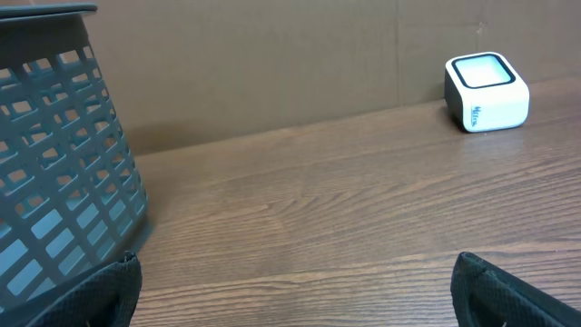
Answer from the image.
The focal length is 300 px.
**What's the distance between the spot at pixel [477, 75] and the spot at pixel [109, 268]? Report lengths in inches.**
21.2 in.

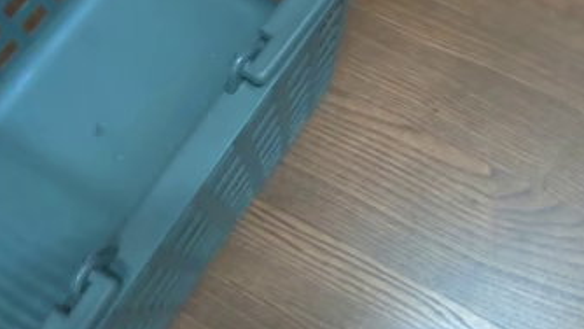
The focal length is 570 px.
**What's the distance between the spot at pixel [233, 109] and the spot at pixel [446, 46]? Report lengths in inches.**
14.0 in.

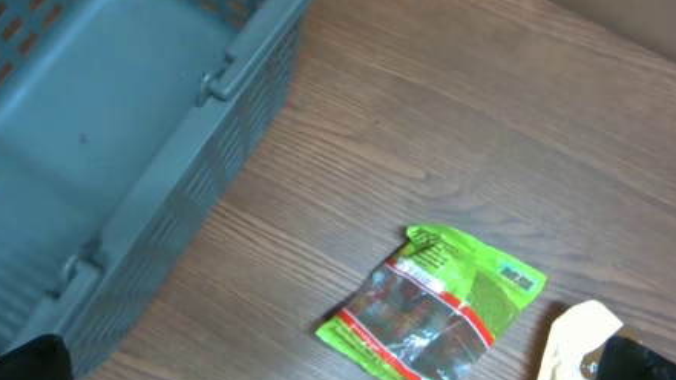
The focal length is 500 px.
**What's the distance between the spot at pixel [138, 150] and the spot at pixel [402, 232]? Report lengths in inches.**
10.6 in.

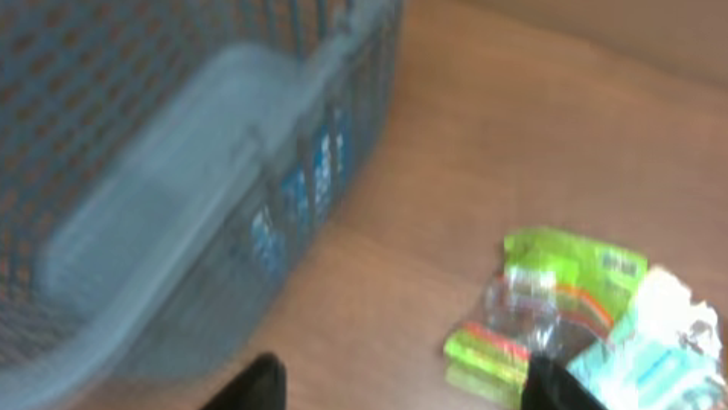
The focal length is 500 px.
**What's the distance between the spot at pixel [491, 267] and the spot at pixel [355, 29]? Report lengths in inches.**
12.4 in.

